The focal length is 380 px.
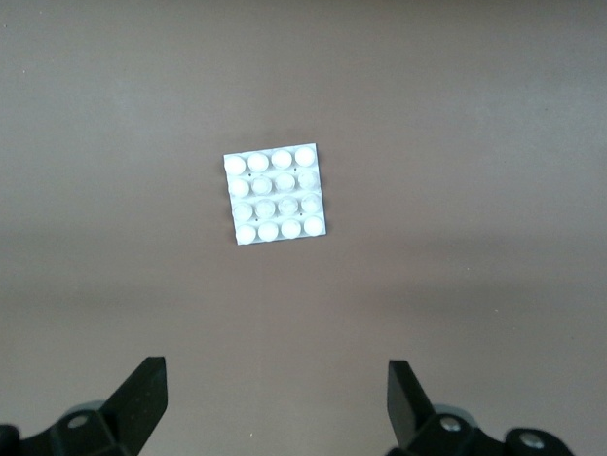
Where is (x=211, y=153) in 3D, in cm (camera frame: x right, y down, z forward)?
(-12.7, -10.3, 52.4)

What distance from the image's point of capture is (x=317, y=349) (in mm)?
568

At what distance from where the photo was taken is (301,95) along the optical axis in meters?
0.509

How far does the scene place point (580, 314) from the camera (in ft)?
1.814

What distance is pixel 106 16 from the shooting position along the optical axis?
0.495 metres

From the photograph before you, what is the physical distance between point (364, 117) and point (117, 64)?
0.341 meters

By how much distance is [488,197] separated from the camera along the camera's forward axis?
0.527 metres

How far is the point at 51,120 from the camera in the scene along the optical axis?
518mm

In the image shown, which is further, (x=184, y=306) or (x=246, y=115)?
(x=184, y=306)

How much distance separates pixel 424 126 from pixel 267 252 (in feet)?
0.920

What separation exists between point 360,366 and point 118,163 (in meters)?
0.462

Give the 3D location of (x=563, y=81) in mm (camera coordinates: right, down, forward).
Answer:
(349, -197, 500)

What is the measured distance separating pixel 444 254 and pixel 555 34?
323 millimetres

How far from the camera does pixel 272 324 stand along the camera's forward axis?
1.845 ft

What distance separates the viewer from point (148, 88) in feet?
1.672

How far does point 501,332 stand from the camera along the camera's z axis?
1.837 ft

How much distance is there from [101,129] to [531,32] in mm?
591

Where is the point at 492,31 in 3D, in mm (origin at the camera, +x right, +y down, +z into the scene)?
(249, -258, 491)

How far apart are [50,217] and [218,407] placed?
1.243ft

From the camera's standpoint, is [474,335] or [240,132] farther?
[474,335]
